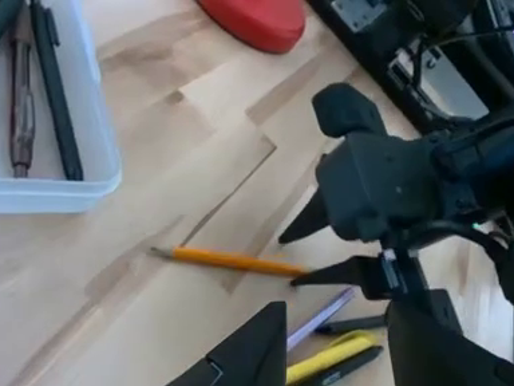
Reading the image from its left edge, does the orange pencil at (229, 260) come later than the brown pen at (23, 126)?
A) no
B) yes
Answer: B
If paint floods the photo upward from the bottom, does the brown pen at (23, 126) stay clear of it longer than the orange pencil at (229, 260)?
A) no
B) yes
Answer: B
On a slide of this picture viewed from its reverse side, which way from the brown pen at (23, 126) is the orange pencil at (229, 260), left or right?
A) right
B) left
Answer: B
